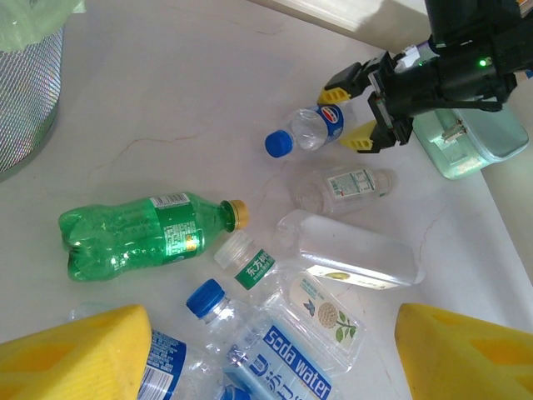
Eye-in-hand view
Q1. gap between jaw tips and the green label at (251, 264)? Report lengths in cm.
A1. 21.9 cm

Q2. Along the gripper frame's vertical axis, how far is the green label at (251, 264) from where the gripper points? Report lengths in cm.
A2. down: 11.8 cm

